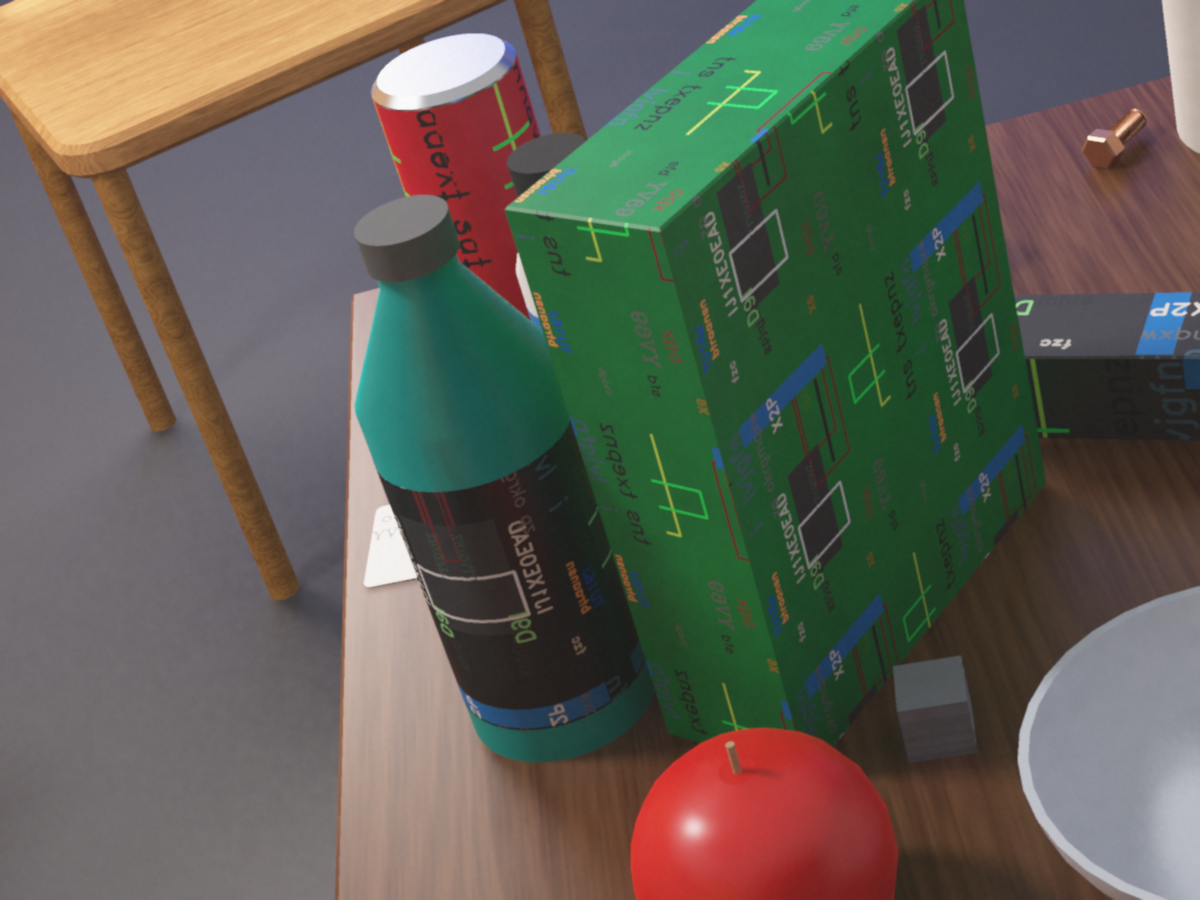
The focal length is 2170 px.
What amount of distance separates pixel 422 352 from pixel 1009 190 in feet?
1.33

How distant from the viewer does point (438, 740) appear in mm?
767

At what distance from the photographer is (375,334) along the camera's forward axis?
26.67 inches

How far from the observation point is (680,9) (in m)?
2.79

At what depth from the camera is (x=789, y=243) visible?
2.104ft

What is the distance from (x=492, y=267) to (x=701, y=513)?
1.110ft

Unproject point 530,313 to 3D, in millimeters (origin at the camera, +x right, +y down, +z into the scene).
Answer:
(-26, -52, 823)

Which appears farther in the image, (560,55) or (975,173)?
(560,55)

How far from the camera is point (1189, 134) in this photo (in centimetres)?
96.9

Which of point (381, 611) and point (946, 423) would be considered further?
point (381, 611)

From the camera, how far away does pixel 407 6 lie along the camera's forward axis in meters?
1.75

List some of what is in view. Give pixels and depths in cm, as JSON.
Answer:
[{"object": "box", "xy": [790, 354], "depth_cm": 65.2}, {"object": "bottle", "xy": [493, 497], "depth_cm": 68.1}]

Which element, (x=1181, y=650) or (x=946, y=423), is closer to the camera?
(x=1181, y=650)

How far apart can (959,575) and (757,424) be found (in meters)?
0.15

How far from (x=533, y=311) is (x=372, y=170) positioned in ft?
6.07

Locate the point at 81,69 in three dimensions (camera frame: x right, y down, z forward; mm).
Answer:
(-435, -319, 1824)

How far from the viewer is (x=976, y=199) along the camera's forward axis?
2.370 ft

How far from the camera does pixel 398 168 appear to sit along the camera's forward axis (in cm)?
96.2
